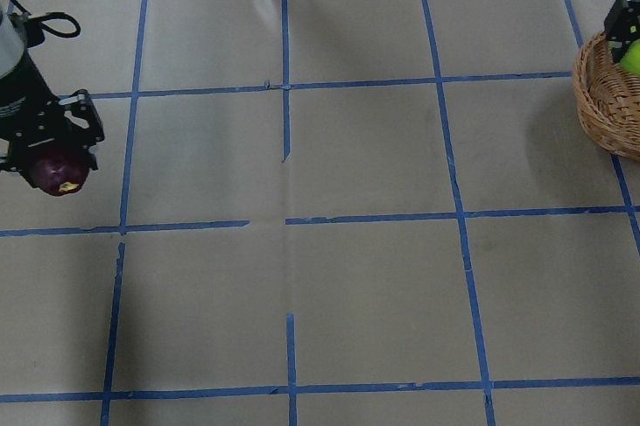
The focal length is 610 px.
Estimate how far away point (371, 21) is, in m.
1.032
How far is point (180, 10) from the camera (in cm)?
105.9
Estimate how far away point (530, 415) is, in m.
0.757
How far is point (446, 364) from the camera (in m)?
0.790
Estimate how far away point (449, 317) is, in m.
0.813
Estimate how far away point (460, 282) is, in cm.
83.3
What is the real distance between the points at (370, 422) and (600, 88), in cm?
61.2
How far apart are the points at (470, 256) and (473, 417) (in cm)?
21.6
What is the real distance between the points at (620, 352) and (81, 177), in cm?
70.6
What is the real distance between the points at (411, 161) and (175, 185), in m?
0.355
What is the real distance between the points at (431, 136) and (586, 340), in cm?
35.8
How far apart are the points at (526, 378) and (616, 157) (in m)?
0.366
